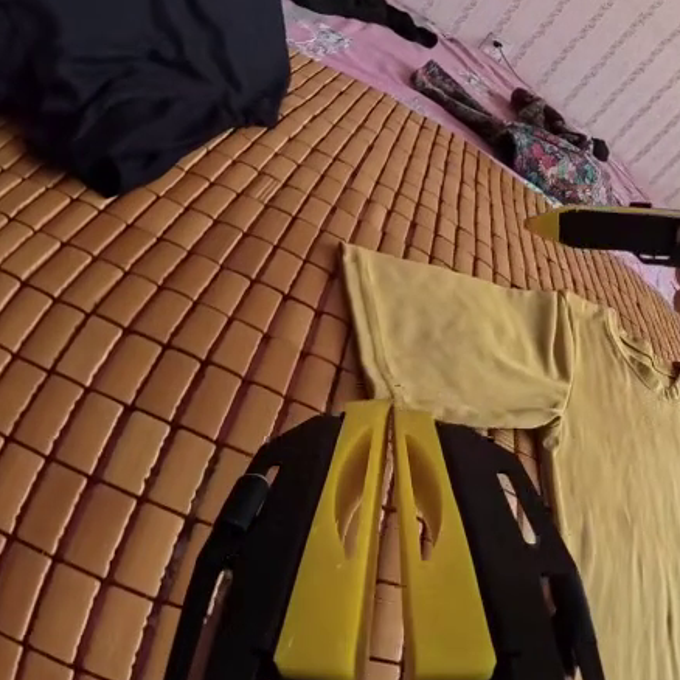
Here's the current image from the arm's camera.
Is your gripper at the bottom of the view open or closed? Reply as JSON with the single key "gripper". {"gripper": "closed"}
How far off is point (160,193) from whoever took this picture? 28.3 centimetres
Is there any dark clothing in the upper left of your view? Yes, there is.
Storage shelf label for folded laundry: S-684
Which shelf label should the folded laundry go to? The folded laundry should go to shelf S-684.
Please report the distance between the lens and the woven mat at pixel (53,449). 16.4 centimetres
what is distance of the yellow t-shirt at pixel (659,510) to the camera 28.7 centimetres
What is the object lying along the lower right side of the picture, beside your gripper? It is a yellow short-sleeved t-shirt.
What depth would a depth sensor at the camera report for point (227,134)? 35.7 centimetres
